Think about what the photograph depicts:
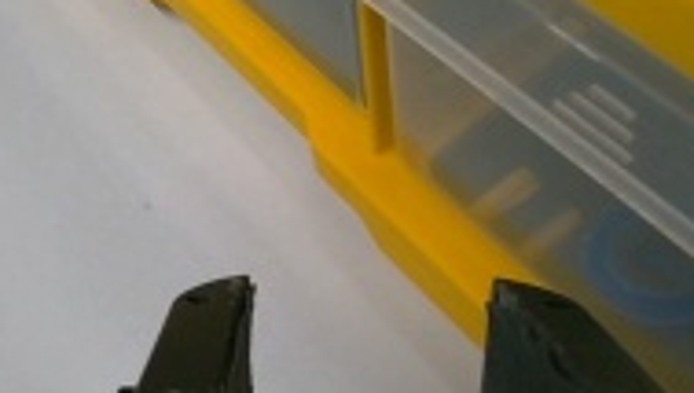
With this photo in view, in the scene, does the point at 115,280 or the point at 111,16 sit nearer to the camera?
the point at 115,280

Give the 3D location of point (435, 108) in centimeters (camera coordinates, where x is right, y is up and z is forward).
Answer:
(1.8, 1.8, 17.1)

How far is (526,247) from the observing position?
0.17 m

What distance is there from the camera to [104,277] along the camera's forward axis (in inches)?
8.41

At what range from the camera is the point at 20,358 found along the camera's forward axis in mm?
203

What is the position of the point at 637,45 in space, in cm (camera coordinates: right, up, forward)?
(3.7, 1.9, 10.8)

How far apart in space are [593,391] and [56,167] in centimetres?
19.7

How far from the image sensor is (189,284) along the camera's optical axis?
210 millimetres

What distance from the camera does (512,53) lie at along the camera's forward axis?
0.421 ft

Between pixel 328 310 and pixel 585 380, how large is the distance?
0.418 feet

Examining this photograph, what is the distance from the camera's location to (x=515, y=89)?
0.13 metres

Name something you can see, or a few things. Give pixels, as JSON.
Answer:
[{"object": "clear drawer", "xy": [688, 189]}]

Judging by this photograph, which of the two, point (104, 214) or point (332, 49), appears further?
point (104, 214)

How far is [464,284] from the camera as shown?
17.9 centimetres

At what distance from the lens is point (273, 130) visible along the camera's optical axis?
0.23 m

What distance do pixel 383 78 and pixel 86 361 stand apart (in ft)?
0.34

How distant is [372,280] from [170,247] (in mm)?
57

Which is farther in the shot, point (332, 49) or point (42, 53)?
point (42, 53)
